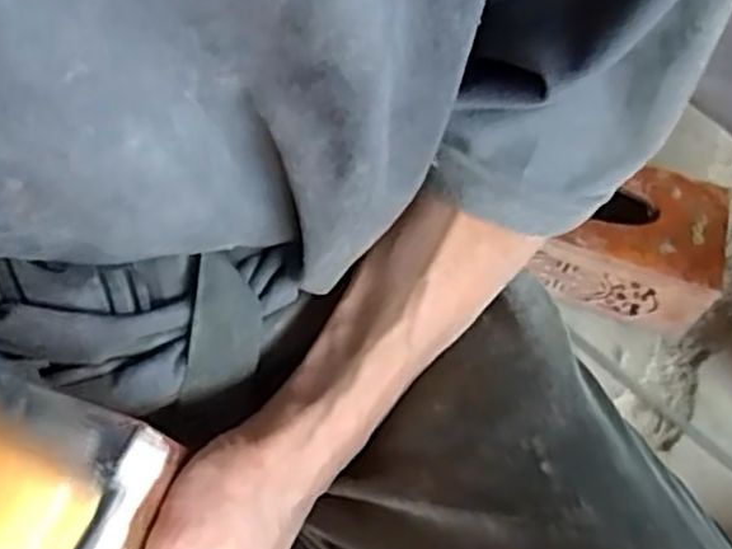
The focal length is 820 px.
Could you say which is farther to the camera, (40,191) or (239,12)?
(40,191)

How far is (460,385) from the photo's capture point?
343 millimetres

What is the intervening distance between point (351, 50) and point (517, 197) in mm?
113

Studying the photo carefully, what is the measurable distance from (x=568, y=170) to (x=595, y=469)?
119 millimetres

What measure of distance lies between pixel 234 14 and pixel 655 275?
56.7 centimetres

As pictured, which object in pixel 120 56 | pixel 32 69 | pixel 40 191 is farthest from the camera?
pixel 40 191

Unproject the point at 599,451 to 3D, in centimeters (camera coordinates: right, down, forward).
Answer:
(8.7, 6.7, 30.5)

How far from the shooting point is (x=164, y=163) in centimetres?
28.7

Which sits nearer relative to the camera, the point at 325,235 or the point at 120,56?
the point at 120,56

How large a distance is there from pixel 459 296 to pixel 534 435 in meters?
0.065

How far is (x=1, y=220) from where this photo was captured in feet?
1.003

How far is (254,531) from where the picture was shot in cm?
32.4

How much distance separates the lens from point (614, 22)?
271 millimetres

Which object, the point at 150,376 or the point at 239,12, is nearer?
the point at 239,12

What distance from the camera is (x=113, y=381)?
0.354 metres

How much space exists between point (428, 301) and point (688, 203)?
20.24 inches

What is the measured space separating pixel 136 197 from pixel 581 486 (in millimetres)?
187

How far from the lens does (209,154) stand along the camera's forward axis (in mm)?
299

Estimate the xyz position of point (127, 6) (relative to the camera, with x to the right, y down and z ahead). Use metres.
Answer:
(-0.072, -0.080, 0.253)

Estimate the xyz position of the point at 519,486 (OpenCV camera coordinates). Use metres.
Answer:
(0.056, 0.078, 0.300)

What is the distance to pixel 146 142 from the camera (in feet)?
0.916

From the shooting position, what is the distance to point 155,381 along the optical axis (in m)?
0.360

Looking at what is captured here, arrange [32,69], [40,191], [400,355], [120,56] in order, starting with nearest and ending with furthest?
[32,69] < [120,56] < [40,191] < [400,355]
